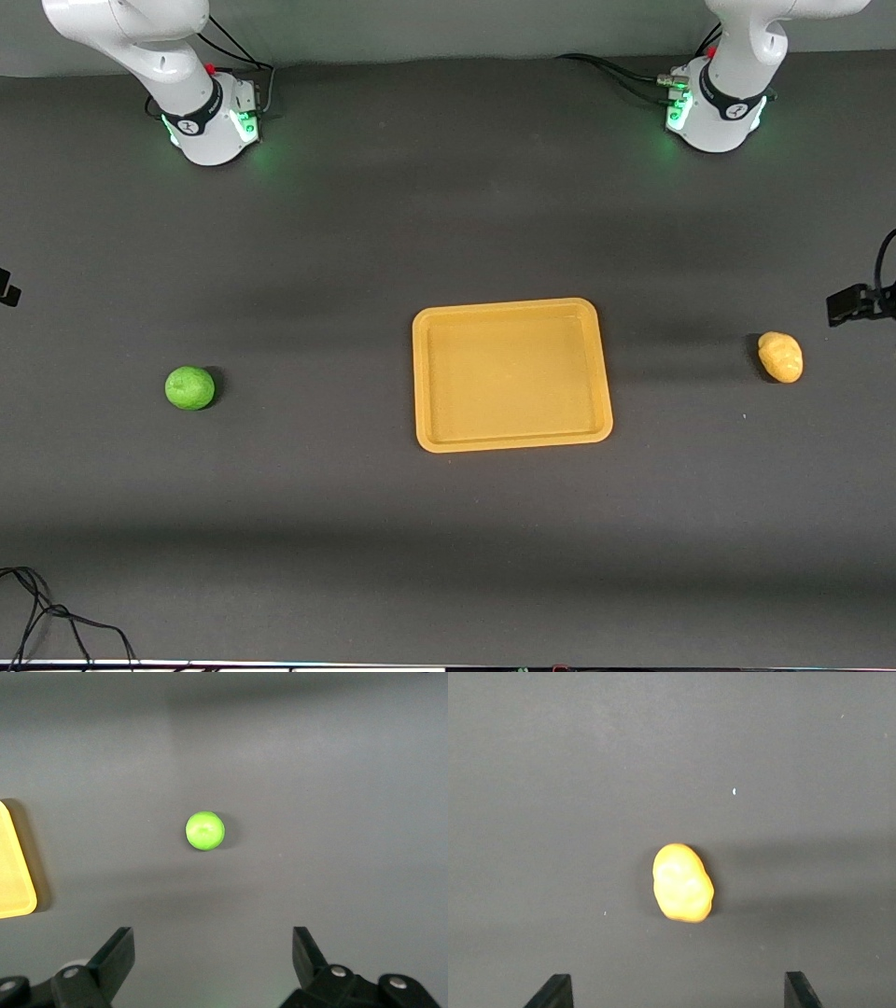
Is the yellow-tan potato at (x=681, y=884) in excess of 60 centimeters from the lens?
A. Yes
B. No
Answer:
B
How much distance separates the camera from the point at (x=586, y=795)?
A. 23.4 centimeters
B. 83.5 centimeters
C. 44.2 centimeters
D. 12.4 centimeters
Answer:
C
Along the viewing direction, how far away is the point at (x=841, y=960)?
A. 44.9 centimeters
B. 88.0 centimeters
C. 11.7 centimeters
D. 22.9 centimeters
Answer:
A
